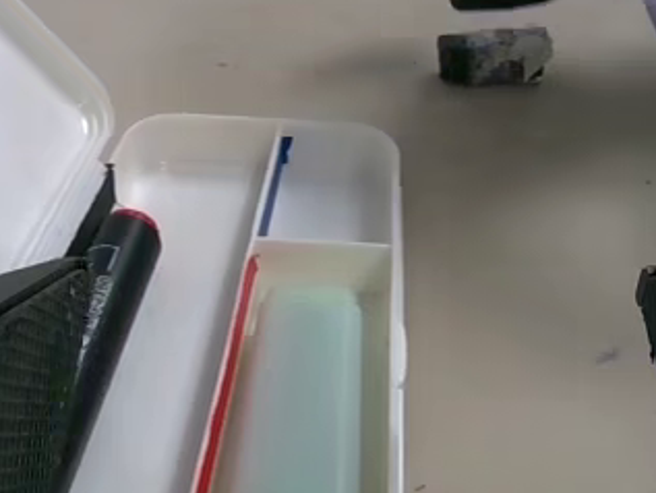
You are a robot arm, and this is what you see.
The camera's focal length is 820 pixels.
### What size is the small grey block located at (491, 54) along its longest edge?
~41 millimeters

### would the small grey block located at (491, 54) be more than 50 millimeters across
no

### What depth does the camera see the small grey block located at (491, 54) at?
~288 millimeters

